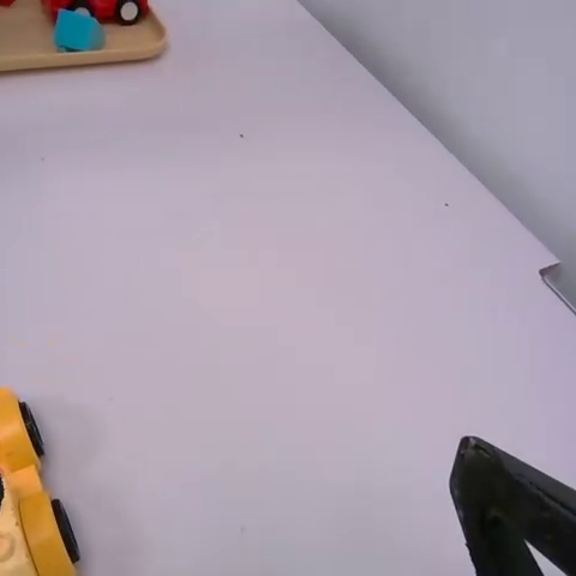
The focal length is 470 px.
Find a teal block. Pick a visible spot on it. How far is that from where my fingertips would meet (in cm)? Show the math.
Where the fingertips would meet: pixel (224, 466), depth ≈ 9.5 cm
Teal block: pixel (79, 31), depth ≈ 40.0 cm
Forward = object depth - fingertip depth = 40.0 - 9.5 = 30.5 cm
Right of the fingertips ≈ -12.2 cm
Down from the fingertips ≈ -25.9 cm
Distance = √(forward² + right² + down²) = √(30.5² + (-12.2)² + (-25.9)²) = 41.8 cm
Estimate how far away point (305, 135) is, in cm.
40.3
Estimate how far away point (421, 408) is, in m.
0.267
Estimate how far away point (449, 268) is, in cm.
33.6
